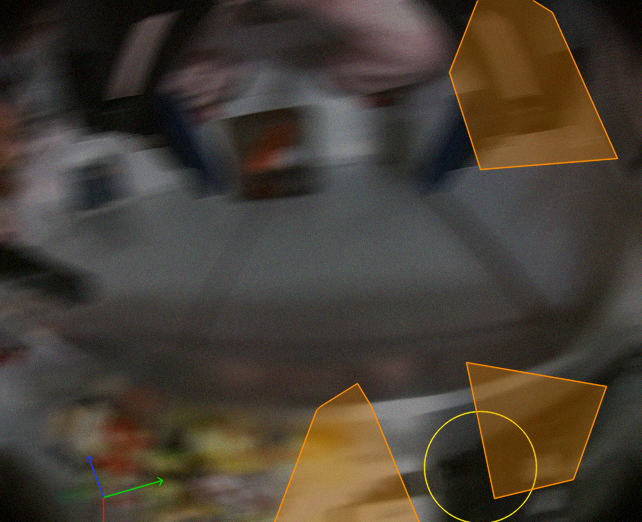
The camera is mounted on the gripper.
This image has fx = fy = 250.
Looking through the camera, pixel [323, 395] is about 0.14 m away.
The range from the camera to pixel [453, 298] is 0.24 m.
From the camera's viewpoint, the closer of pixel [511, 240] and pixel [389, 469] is pixel [511, 240].
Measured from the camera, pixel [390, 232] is 0.37 m away.
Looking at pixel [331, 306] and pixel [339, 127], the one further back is pixel [339, 127].
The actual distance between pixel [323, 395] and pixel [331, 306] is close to 0.12 m.
